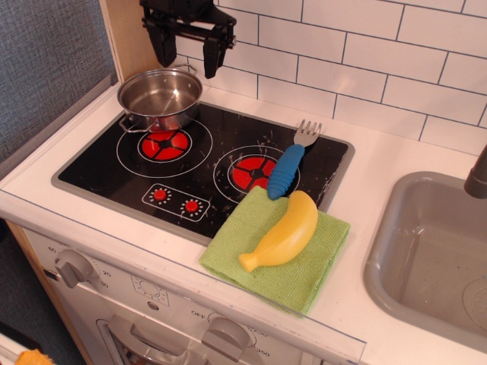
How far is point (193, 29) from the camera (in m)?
0.466
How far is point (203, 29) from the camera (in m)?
0.466
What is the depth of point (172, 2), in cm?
44.0
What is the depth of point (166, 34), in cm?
48.2
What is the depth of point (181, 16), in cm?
44.7
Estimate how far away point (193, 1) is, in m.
0.432
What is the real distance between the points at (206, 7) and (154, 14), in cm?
5.4
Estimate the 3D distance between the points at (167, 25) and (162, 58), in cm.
3.7
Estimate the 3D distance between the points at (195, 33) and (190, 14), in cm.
2.4
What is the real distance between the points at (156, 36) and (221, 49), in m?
0.070
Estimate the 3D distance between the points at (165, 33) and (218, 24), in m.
0.068
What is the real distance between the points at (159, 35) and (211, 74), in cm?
6.6
